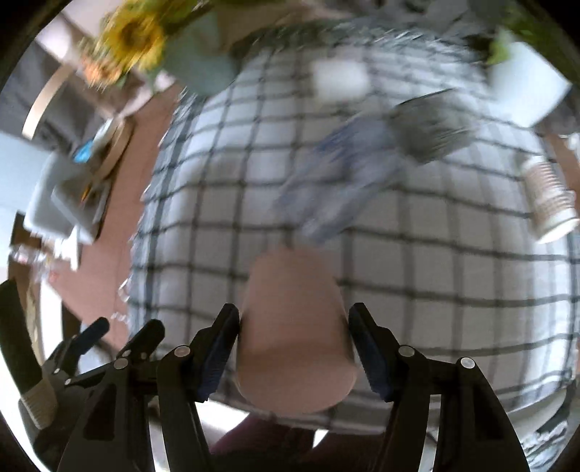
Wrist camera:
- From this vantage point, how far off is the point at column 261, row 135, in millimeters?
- 266mm
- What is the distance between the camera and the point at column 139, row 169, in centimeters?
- 34cm
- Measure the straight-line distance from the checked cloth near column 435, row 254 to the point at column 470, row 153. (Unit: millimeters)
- 150mm
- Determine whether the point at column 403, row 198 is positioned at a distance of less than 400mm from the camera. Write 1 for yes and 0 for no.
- 1
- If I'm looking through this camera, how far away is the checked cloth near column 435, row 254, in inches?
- 7in
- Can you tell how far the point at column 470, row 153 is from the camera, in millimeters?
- 194mm
